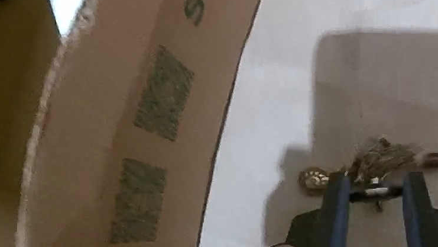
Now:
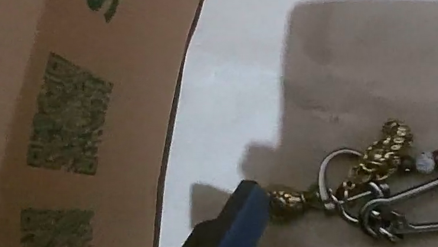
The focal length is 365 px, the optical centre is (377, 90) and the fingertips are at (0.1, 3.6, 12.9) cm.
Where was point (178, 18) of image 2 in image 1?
[239, 26]
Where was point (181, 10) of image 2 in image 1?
[241, 20]
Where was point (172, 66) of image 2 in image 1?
[232, 63]
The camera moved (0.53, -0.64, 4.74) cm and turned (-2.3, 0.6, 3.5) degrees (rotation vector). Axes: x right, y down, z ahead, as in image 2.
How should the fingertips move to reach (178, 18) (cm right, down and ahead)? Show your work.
In image 1: (239, 26)
Lens distortion: too large to triangulate
Depth ≈ 13.8 cm
Right of the camera ≈ -8.5 cm
Down from the camera ≈ -3.1 cm
From the fingertips = (right, down, depth) - fingertips = (-8.5, -3.1, 13.8) - (0.1, 3.6, 12.9) = (-8.6, -6.7, 0.9) cm
Between the fingers? no
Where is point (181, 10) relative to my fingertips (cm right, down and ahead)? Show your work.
In image 1: (241, 20)
Lens distortion: too large to triangulate
Depth ≈ 13.9 cm
Right of the camera ≈ -8.4 cm
Down from the camera ≈ -3.5 cm
From the fingertips = (right, down, depth) - fingertips = (-8.4, -3.5, 13.9) - (0.1, 3.6, 12.9) = (-8.5, -7.1, 1.0) cm
Between the fingers? no
